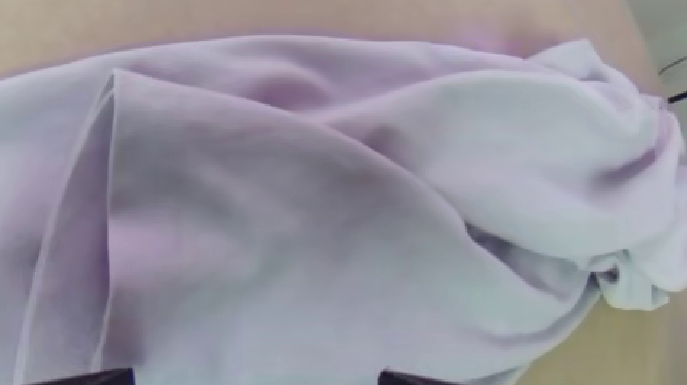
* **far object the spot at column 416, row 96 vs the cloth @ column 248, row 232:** The spot at column 416, row 96.
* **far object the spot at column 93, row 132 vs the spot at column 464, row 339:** The spot at column 464, row 339.
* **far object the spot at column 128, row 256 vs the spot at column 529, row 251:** The spot at column 529, row 251.
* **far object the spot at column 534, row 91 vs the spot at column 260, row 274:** The spot at column 534, row 91.
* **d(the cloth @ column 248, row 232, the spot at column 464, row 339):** 10.4cm.
